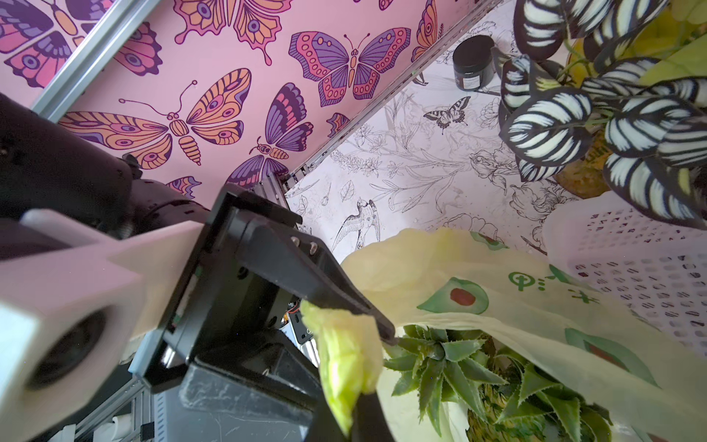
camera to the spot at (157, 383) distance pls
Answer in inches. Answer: Approximately 4.6 in
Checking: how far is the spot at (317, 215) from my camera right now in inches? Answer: Approximately 22.5 in
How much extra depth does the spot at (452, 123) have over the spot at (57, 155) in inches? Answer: Approximately 14.9 in
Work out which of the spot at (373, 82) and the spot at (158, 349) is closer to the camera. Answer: The spot at (158, 349)
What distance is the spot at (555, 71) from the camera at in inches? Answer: Approximately 7.6 in
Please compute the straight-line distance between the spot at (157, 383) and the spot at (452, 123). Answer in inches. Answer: Approximately 21.1 in
